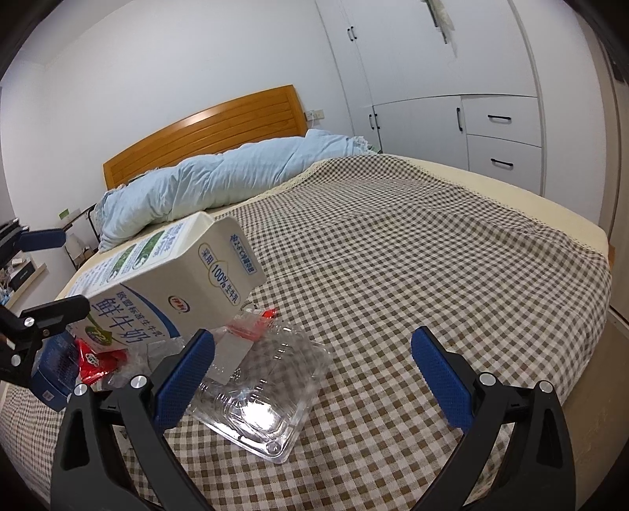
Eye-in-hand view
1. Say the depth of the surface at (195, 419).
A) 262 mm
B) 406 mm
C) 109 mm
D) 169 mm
D)
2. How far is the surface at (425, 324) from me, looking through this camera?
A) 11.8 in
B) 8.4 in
B)
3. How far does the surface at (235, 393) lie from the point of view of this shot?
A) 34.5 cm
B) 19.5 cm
B)
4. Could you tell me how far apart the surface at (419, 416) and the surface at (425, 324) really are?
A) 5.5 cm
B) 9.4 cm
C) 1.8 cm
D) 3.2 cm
B)
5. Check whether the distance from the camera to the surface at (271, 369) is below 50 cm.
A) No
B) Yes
B)
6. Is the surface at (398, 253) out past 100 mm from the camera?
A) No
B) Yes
B)
